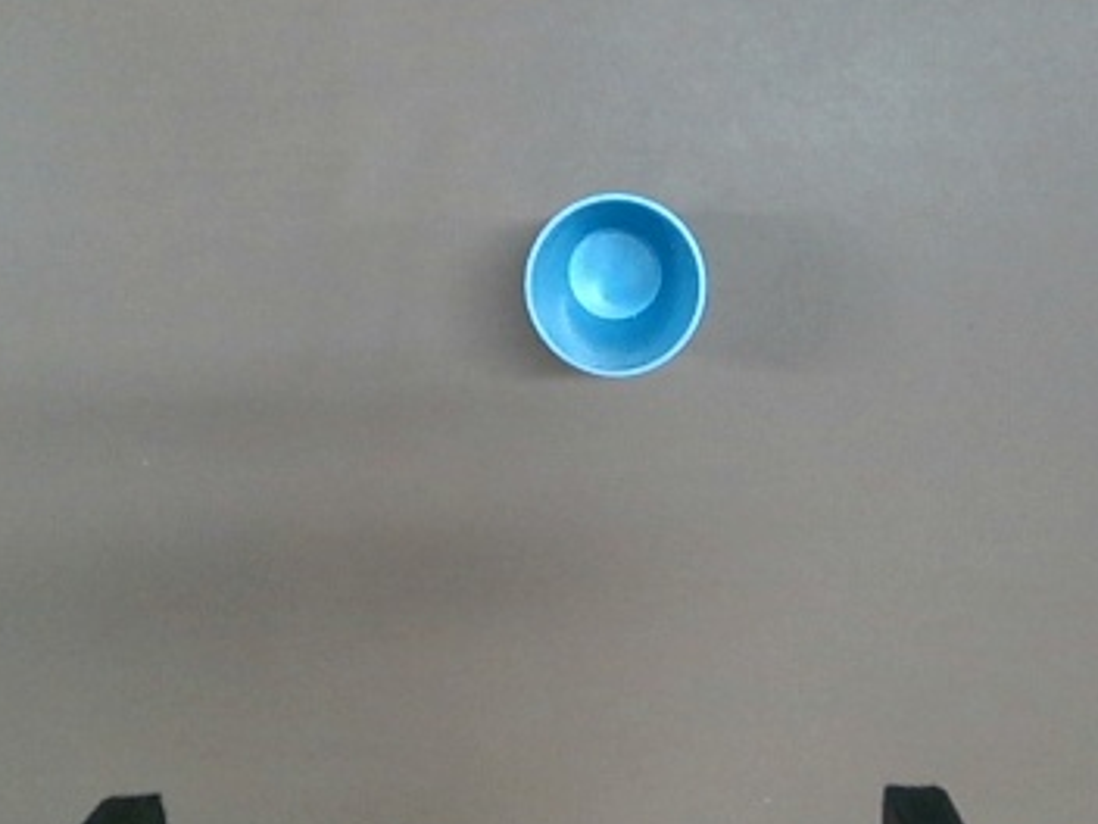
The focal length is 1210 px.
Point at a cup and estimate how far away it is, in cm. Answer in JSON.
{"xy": [616, 291], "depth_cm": 61.8}
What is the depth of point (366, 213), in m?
0.620
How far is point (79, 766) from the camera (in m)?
0.666
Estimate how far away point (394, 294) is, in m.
0.626
